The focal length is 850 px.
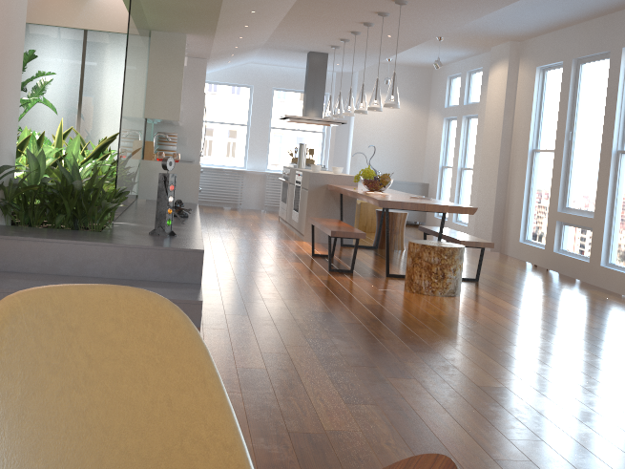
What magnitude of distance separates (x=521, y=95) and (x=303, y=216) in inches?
123

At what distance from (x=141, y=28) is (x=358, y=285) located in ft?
10.7

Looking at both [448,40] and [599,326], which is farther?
[448,40]

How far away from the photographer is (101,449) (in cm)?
155

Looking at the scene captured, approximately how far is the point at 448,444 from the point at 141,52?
608cm

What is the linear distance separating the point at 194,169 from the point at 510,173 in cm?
402

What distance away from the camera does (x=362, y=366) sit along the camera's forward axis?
168 inches

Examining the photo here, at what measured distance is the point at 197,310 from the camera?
15.9 feet

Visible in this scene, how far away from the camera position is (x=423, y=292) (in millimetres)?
6782

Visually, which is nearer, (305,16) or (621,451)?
(621,451)

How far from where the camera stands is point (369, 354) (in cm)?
454

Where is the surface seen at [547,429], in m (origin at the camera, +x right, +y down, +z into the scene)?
(0.96, 0.79, 3.49)

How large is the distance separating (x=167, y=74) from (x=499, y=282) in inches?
171

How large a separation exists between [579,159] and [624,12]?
5.38ft

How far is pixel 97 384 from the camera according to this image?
1.59 m

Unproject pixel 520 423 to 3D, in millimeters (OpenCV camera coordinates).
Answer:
(861, 780, 3539)

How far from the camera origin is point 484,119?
11804 millimetres

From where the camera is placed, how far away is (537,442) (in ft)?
10.9

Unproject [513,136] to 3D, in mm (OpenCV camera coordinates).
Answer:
(2560, -1250, 10682)

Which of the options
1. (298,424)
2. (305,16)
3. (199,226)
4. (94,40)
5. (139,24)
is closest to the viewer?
(298,424)

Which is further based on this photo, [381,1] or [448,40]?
[448,40]

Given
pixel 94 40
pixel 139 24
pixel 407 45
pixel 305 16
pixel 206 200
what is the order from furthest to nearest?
pixel 206 200 → pixel 407 45 → pixel 94 40 → pixel 305 16 → pixel 139 24

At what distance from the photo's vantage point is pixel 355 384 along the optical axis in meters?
3.92
